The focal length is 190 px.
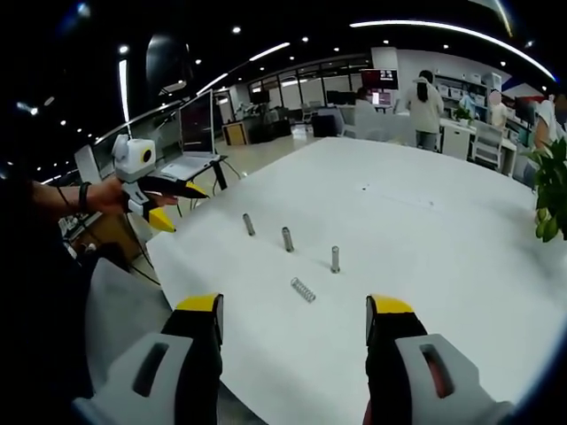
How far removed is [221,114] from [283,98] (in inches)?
80.74

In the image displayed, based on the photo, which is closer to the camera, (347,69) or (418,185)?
(418,185)

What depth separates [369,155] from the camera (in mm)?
783

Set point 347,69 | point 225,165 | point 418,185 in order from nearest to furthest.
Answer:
point 418,185 → point 225,165 → point 347,69

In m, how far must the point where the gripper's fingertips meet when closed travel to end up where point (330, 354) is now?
0.159

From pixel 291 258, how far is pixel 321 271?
68mm

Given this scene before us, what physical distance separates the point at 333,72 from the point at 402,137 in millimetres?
5221

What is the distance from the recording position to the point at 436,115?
1.531 meters

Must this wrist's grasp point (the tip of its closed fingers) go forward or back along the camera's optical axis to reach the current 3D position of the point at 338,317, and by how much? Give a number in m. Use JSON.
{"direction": "forward", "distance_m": 0.124}

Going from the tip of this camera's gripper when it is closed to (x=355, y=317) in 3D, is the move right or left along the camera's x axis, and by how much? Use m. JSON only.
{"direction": "right", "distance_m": 0.094}

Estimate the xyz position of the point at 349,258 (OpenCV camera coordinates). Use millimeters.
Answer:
(112, 80, 342)

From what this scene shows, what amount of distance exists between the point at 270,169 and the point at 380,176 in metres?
0.458

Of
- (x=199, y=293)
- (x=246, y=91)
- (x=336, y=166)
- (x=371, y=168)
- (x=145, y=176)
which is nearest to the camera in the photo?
(x=145, y=176)

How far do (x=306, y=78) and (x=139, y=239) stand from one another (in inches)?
237.52

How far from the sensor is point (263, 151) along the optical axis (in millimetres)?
4045

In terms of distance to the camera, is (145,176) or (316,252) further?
(316,252)

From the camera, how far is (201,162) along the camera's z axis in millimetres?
585

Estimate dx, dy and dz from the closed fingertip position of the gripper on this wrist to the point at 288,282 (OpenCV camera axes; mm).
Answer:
(-8, 57, 198)

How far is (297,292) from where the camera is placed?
0.302 m

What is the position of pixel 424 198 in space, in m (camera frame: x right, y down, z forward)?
(0.391, -0.051, 0.446)

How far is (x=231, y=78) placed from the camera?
187.97 inches

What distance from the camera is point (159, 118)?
14.108 feet

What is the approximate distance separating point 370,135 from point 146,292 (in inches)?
55.58

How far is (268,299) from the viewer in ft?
0.977

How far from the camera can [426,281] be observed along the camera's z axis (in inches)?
10.03

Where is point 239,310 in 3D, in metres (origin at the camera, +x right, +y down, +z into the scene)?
(-0.088, 0.162, 0.285)

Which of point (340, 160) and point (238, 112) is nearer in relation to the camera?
point (340, 160)
